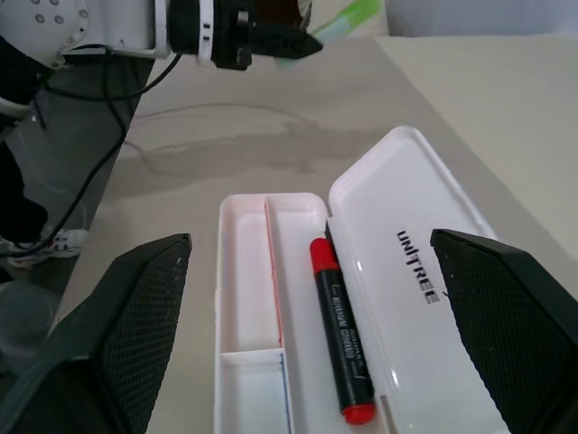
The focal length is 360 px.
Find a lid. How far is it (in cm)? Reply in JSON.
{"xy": [398, 194], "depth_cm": 25.0}
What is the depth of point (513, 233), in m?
0.32
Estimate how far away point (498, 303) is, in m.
0.07
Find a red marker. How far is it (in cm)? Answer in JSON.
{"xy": [354, 386], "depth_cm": 19.4}
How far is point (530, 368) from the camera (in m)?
0.06
